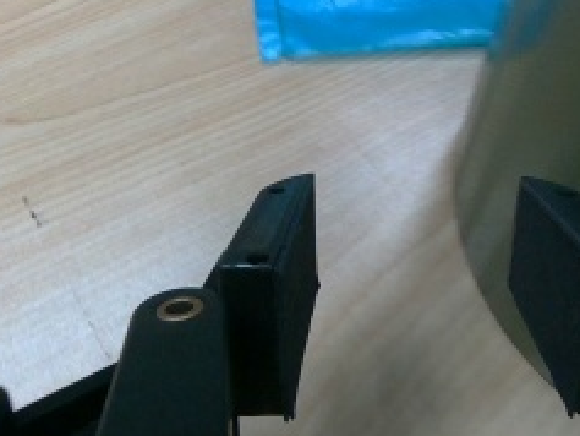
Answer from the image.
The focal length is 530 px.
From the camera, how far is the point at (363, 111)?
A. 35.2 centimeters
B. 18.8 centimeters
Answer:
B
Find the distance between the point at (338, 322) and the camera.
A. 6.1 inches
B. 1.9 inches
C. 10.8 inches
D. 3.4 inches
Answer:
A
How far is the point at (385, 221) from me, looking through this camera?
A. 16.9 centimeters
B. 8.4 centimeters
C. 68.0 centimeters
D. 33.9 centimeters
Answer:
A
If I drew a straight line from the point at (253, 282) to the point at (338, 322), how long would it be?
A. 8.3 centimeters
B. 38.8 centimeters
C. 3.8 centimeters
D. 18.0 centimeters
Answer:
A
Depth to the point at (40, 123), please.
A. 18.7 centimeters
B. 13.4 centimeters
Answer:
A
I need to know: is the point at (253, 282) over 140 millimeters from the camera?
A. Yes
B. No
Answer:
B
